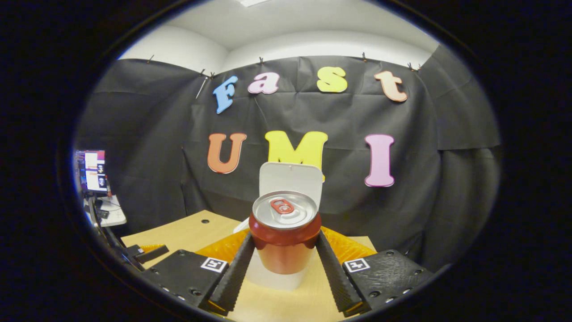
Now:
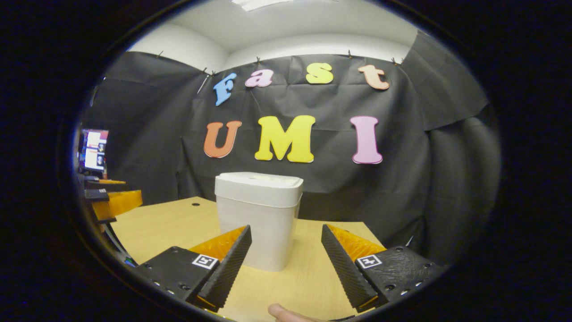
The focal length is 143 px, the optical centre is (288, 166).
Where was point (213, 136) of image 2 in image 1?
[216, 149]
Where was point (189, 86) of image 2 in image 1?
[186, 91]
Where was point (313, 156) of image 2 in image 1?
[325, 177]
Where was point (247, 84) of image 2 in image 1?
[250, 90]
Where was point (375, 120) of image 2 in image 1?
[391, 139]
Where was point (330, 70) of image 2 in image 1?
[343, 77]
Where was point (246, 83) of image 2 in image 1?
[249, 88]
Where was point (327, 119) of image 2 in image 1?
[340, 135]
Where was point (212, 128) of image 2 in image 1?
[215, 139]
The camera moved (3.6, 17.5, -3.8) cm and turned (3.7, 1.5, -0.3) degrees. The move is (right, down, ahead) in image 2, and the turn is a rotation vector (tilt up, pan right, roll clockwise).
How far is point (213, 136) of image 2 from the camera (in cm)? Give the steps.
Match in image 1: (216, 149)
Lens distortion: too large to triangulate
Depth by eye ≈ 93.3 cm
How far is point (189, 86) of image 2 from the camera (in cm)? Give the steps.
Match in image 1: (186, 91)
Lens distortion: too large to triangulate
Depth by eye ≈ 84.7 cm
